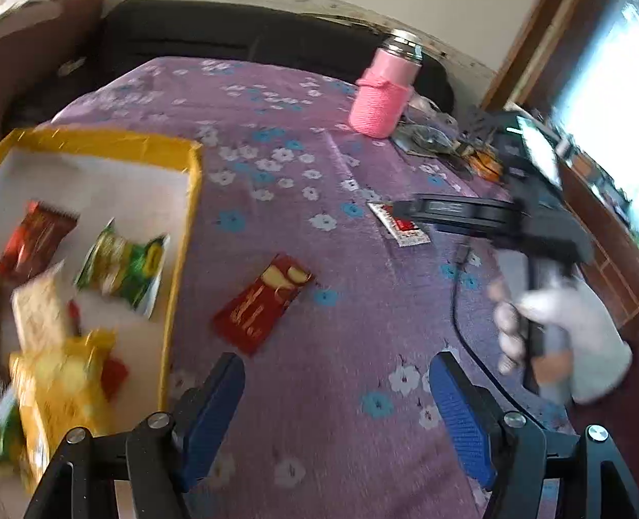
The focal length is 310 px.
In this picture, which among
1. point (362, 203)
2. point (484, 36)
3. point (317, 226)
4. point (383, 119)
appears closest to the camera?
point (317, 226)

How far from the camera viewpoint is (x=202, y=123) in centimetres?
30.9

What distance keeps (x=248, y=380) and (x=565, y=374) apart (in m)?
0.211

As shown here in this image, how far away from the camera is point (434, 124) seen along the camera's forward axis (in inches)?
24.58

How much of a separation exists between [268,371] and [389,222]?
201 mm

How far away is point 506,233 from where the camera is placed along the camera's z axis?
176 millimetres

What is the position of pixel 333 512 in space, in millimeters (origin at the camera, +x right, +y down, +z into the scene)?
(6, 138, 130)

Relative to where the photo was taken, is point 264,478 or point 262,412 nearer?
point 264,478

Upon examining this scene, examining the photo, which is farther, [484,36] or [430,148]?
[484,36]

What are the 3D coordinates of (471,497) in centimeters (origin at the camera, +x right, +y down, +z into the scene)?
(10.2, 16.2, 14.9)

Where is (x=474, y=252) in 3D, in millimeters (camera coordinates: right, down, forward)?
(187, -10, 348)

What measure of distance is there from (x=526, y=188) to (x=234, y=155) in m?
0.284

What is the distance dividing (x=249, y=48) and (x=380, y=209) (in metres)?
1.306

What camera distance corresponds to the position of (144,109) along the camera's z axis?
0.336m

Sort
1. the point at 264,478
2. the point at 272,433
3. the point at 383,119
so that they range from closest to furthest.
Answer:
the point at 264,478, the point at 272,433, the point at 383,119

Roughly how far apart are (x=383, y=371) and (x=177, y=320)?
0.471 ft

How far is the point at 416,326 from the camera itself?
244mm

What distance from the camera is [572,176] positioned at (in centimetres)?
85.6

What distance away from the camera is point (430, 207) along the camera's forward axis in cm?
21.9

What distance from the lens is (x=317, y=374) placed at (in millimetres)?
192

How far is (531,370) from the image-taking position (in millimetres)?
176

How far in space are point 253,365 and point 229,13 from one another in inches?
60.87

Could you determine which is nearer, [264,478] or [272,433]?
[264,478]
